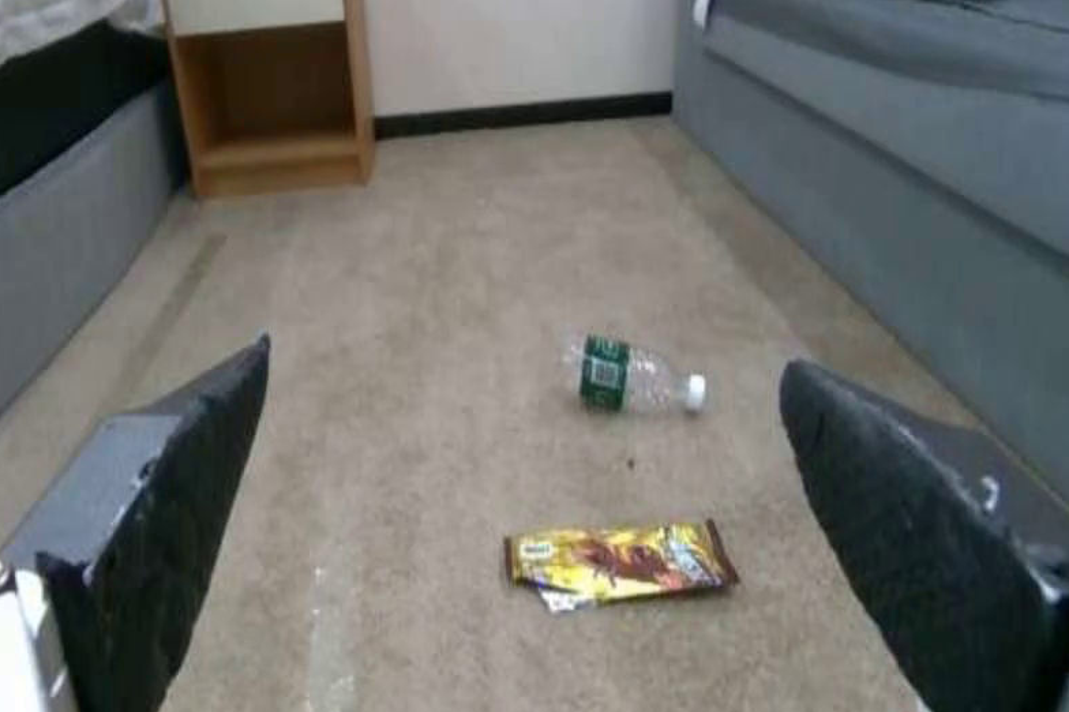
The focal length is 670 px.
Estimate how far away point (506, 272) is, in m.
1.16
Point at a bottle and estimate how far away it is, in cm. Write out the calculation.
Location: (616, 375)
Endpoints: (566, 364), (705, 397)
Apparent size = sqrt((705 - 566)^2 + (397 - 364)^2) = 143 px
True size ≈ 18.4 cm
Distance from the camera = focal length * true size / apparent size = 670 * 18.4 / 143 = 86.2 cm
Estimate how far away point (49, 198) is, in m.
1.03
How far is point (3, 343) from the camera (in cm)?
91.0
